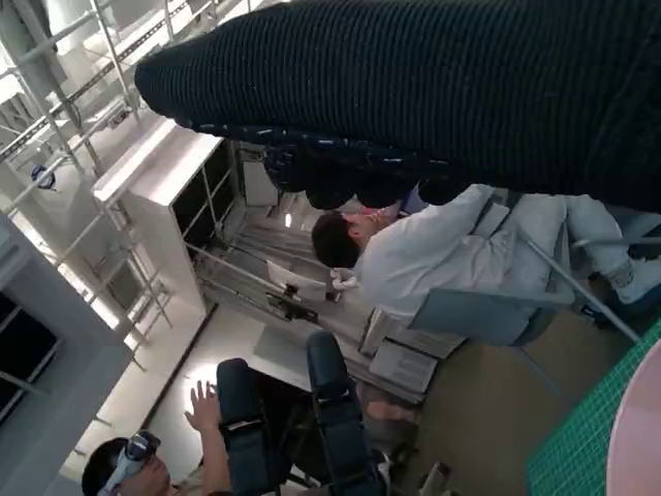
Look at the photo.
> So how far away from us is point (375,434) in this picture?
12.5 ft
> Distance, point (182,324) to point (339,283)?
5.7 ft
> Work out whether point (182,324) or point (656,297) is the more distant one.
point (182,324)
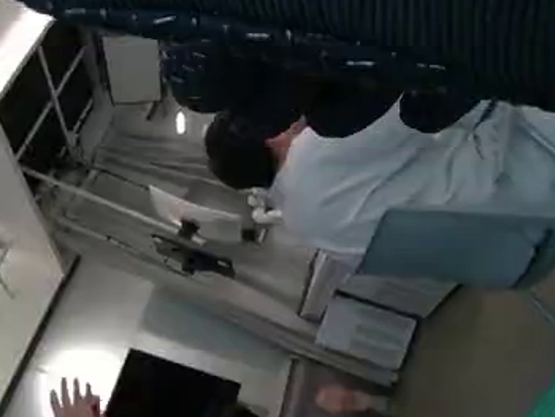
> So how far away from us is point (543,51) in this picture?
0.2 ft
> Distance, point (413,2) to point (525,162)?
4.1 ft
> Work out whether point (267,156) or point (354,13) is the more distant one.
point (267,156)
